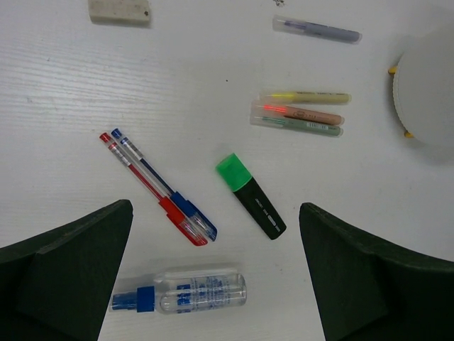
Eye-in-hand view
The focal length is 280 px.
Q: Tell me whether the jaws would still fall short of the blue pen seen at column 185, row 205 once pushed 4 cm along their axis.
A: Yes.
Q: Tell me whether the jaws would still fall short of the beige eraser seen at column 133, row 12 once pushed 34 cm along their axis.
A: No.
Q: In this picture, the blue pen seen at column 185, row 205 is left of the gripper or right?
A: left
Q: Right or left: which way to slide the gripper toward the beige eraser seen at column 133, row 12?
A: left
